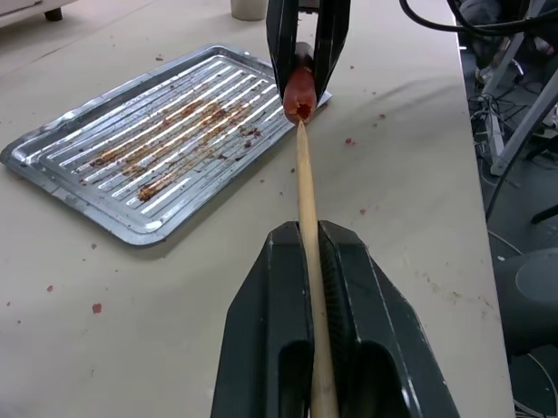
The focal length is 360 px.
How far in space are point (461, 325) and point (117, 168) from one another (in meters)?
0.230

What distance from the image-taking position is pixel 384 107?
1.111ft

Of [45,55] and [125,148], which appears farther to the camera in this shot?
[45,55]

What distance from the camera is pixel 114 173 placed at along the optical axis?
9.35 inches

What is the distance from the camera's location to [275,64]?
0.582ft

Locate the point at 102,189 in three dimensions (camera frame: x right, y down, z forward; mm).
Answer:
(-113, -12, 227)

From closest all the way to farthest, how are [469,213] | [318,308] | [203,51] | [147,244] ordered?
1. [318,308]
2. [147,244]
3. [469,213]
4. [203,51]

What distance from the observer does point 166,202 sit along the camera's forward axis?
0.724ft

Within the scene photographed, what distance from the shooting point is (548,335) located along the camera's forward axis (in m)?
0.335

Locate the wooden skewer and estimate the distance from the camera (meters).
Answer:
(306, 188), 0.120 meters

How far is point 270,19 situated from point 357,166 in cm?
13.0

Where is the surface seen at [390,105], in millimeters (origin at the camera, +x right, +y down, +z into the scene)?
(107, -99, 342)

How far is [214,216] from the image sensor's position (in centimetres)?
23.3

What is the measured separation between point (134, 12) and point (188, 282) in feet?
1.419

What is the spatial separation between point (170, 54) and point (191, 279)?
28.9cm

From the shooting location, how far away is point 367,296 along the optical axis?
6.6 centimetres

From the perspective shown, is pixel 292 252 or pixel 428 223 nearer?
pixel 292 252

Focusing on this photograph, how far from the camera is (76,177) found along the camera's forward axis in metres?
0.232
